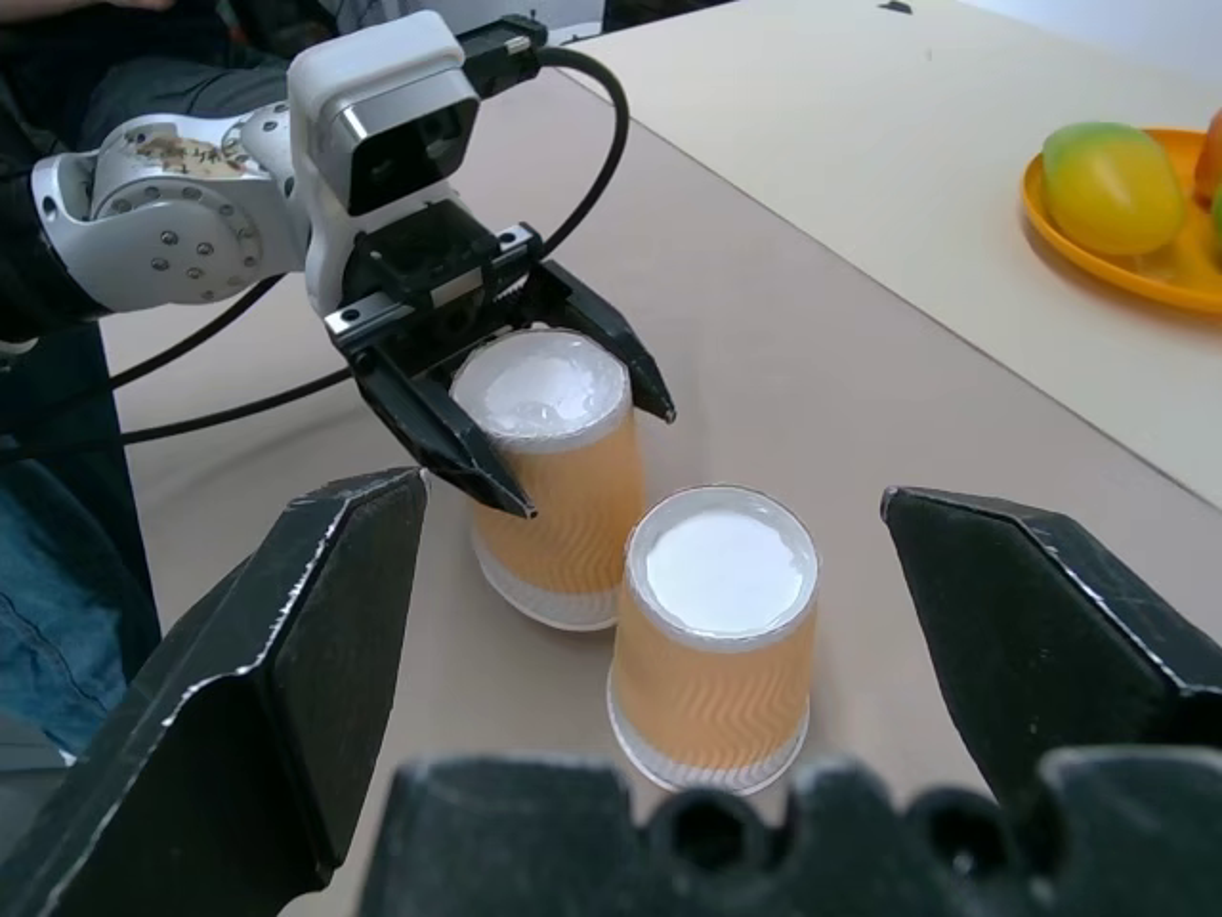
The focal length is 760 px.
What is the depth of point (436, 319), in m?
0.246
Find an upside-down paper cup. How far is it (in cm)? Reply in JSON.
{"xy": [554, 474], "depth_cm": 23.3}
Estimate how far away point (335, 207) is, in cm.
23.1
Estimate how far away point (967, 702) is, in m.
0.083
